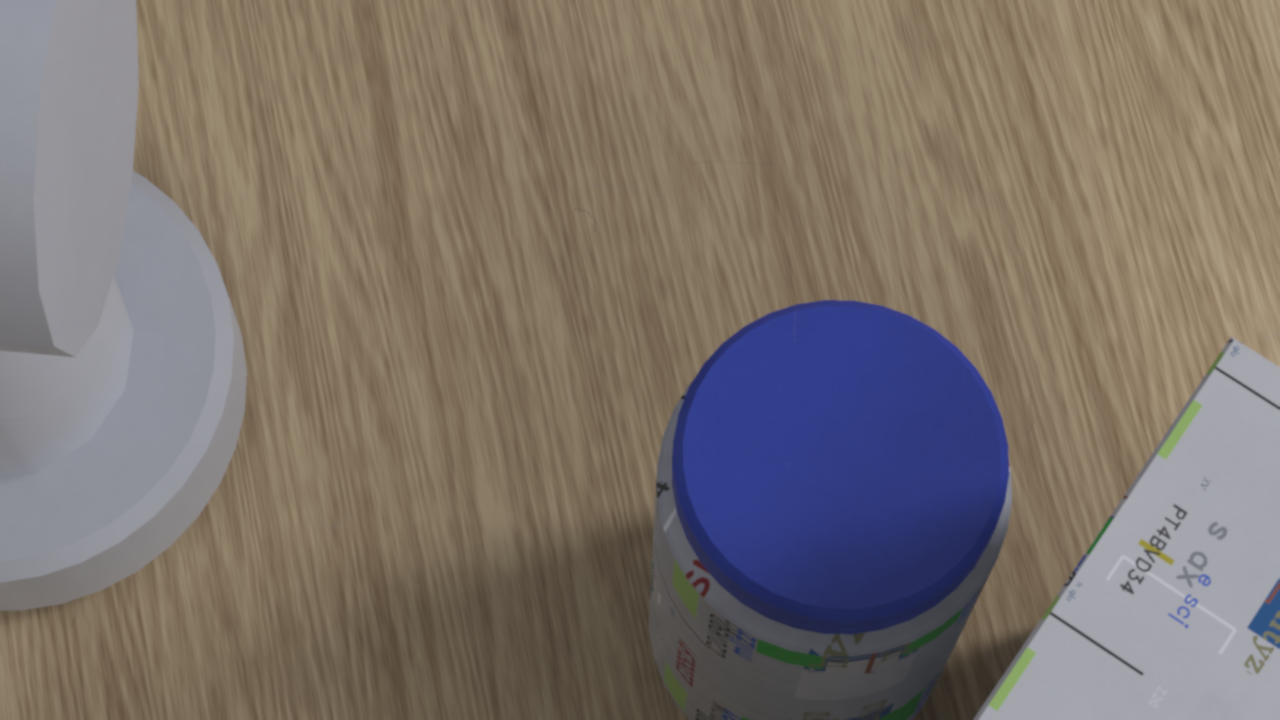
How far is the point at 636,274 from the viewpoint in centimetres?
74.6

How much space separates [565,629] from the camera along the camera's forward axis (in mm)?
714

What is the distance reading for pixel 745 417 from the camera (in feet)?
1.907

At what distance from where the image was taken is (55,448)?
68.3 centimetres

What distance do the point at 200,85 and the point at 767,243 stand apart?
159 mm

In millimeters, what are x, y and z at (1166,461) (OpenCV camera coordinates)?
(95, 18, 508)

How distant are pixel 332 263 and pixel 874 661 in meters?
0.220

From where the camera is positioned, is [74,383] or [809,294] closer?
[74,383]

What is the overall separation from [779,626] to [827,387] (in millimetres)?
50

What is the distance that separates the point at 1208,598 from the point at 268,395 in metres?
0.308

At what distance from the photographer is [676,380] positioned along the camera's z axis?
2.415 feet

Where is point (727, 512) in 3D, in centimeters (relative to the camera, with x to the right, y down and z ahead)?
(1.8, 3.1, 57.5)

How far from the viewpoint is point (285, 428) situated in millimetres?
731

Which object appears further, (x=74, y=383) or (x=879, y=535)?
(x=74, y=383)

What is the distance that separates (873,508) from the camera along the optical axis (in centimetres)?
57.5

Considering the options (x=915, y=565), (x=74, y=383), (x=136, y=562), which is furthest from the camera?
(x=136, y=562)

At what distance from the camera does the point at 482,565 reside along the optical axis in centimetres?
71.9

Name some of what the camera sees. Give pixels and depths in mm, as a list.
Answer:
- jar (824,517): 574 mm
